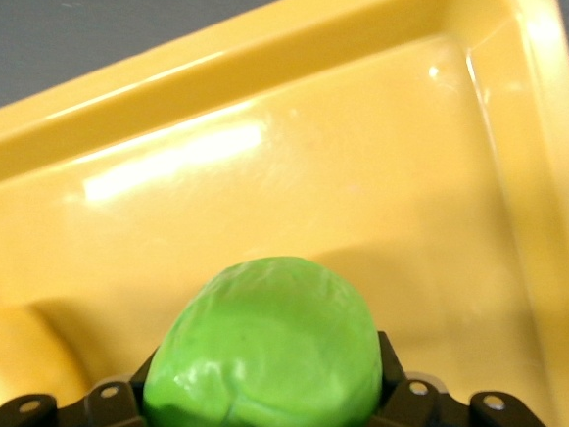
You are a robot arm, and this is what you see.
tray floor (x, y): (272,177)
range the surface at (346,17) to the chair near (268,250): No chair in this image
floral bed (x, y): Not in the image
